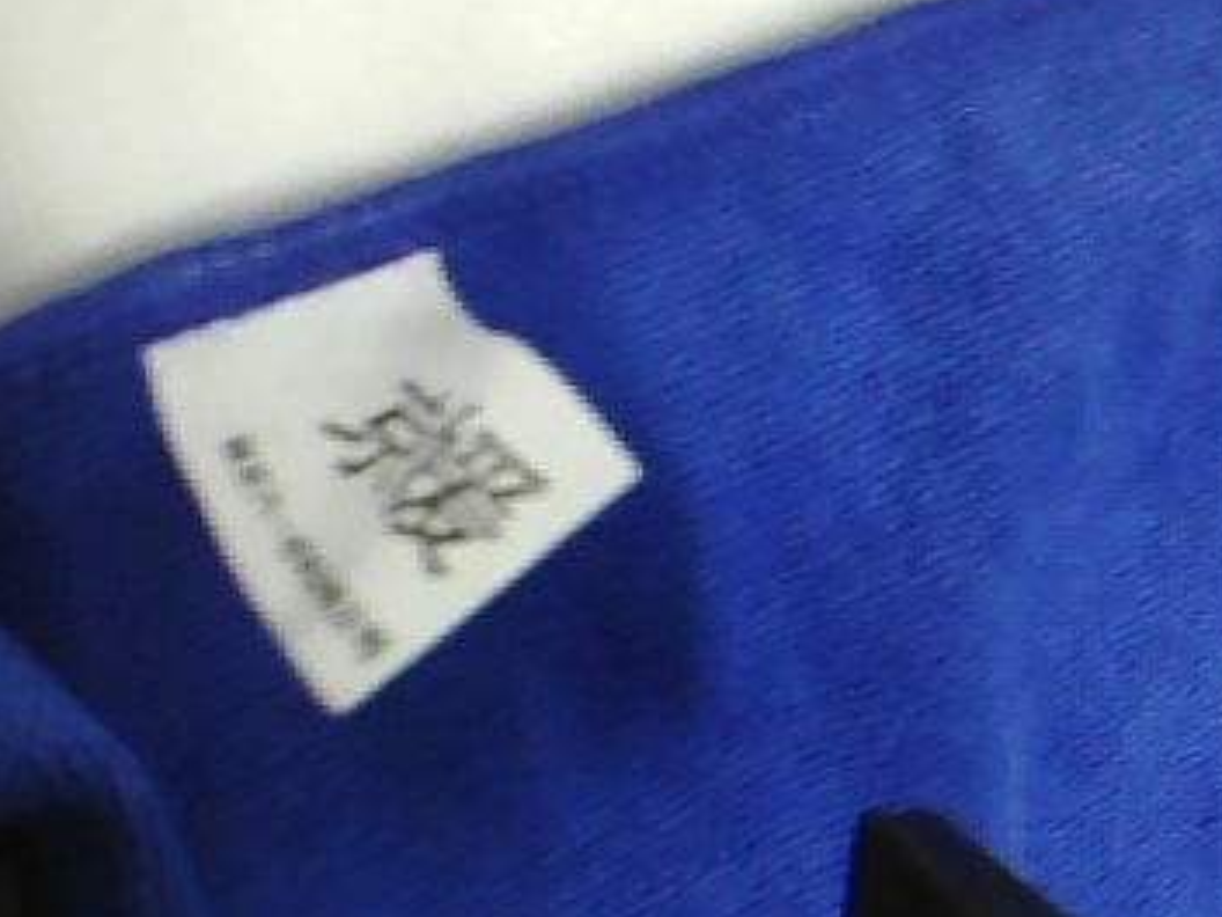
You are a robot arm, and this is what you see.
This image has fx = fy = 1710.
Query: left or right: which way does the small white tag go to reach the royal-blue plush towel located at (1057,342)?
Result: right
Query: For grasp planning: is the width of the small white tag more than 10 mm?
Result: yep
